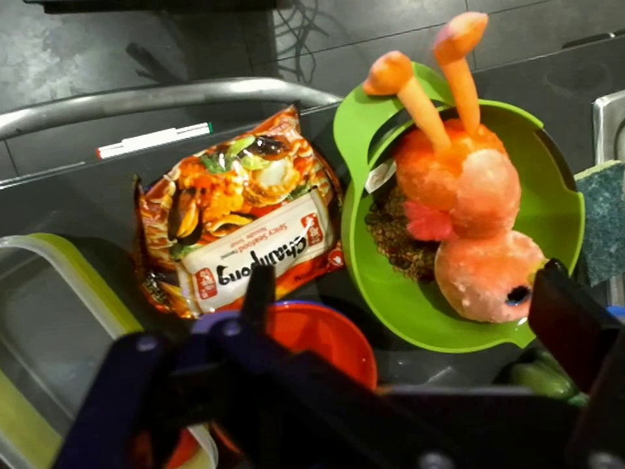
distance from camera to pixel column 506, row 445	8.2 centimetres
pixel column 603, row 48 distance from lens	42.8 centimetres
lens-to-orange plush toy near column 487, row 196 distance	32.0 centimetres
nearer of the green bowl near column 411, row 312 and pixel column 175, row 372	Pixel column 175, row 372
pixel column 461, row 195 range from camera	32.3 centimetres
